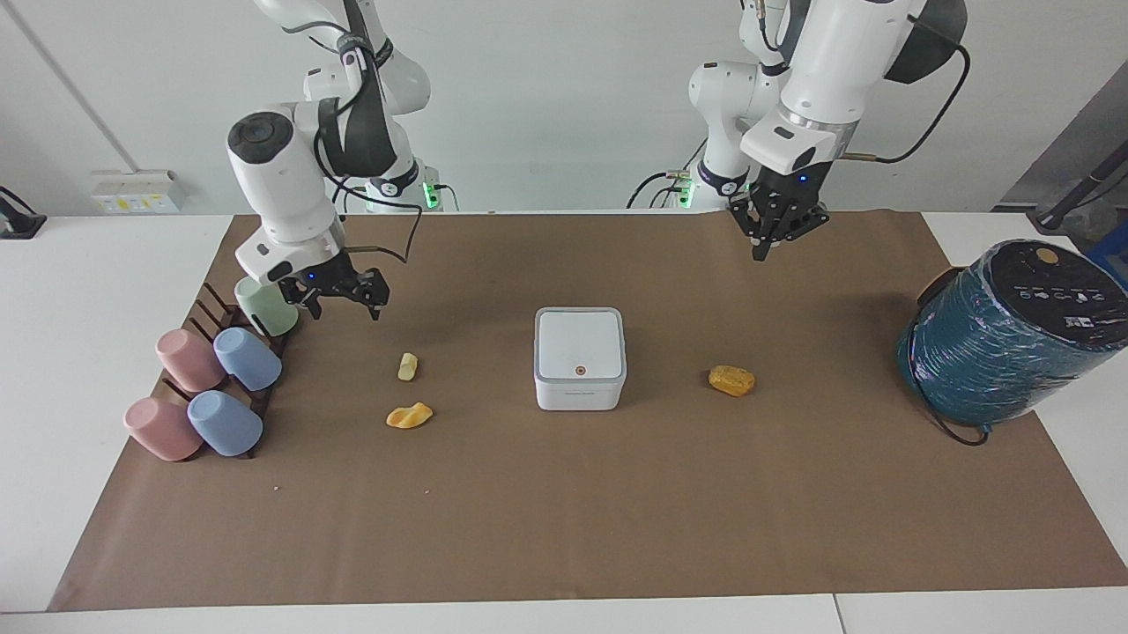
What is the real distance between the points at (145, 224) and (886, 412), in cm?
156.9
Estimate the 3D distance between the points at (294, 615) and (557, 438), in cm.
45.5
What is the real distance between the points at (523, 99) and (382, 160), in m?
1.12
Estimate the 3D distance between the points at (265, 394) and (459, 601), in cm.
49.4
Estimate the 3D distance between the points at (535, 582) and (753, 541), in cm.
33.8
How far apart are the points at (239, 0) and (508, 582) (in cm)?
158.6
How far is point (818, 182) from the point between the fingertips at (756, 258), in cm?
15.4
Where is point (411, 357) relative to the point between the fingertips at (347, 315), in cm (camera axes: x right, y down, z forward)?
7.0, 7.5, 11.9
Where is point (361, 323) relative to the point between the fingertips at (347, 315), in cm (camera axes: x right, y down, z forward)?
-4.9, 1.5, 19.0
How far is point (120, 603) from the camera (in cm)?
76.6
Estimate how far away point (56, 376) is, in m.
0.98
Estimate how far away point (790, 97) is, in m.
0.57
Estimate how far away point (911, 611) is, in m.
0.78
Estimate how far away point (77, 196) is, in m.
1.89
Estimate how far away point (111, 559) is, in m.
0.80
